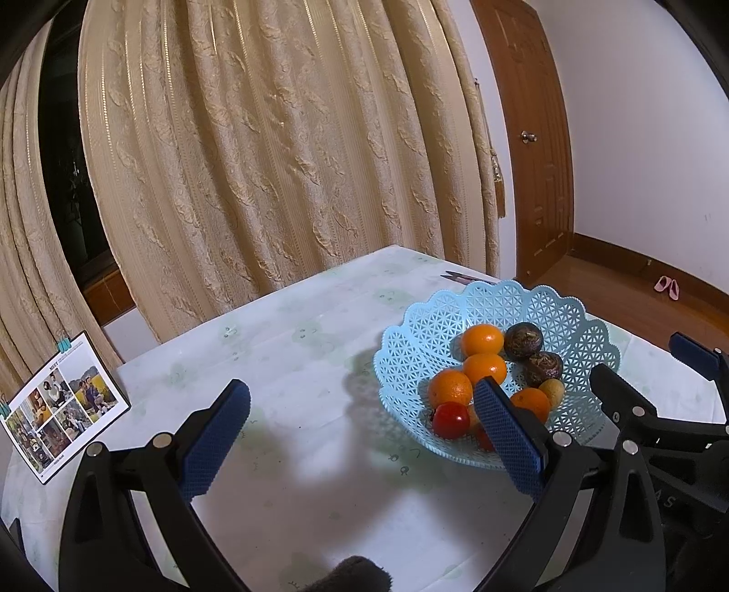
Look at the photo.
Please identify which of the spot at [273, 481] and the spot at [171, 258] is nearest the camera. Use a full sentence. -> Between the spot at [273, 481] and the spot at [171, 258], the one more in the foreground is the spot at [273, 481].
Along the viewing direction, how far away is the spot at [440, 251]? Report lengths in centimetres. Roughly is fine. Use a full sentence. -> In this image, the depth of the spot at [440, 251] is roughly 90 centimeters.
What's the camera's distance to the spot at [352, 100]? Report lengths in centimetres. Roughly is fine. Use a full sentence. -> Along the camera's viewing axis, the spot at [352, 100] is 63 centimeters out.
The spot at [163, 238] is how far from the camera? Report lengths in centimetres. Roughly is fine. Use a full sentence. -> From the lens, the spot at [163, 238] is about 54 centimeters away.
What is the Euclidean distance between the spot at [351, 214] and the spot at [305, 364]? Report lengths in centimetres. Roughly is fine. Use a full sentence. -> The distance of the spot at [351, 214] from the spot at [305, 364] is about 58 centimeters.
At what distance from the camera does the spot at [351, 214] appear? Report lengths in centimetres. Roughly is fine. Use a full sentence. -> From the viewpoint of this photo, the spot at [351, 214] is 81 centimeters away.
